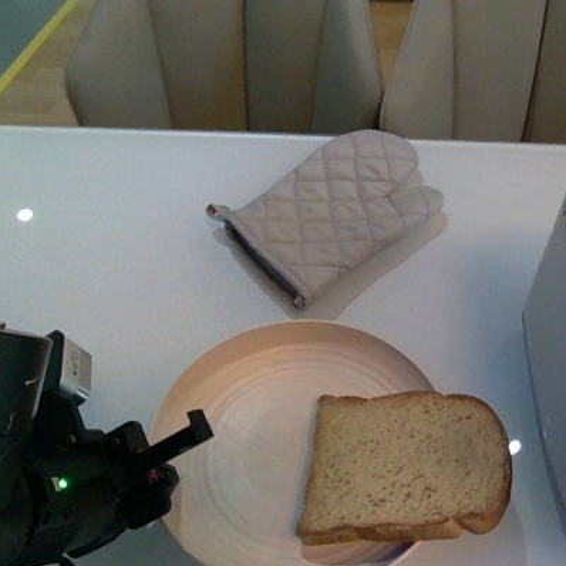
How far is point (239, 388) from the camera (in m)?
0.464
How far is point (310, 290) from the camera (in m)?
0.520
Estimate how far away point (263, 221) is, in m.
0.567
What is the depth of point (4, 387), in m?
0.233
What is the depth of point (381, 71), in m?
0.768
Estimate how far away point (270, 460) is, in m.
0.431
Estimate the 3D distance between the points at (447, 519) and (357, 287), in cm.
26.7
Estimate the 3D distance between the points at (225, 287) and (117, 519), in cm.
29.7
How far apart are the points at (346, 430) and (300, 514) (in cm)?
7.0
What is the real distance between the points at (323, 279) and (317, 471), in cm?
20.0
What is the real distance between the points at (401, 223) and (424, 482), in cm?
30.3
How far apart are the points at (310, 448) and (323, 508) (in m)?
0.056
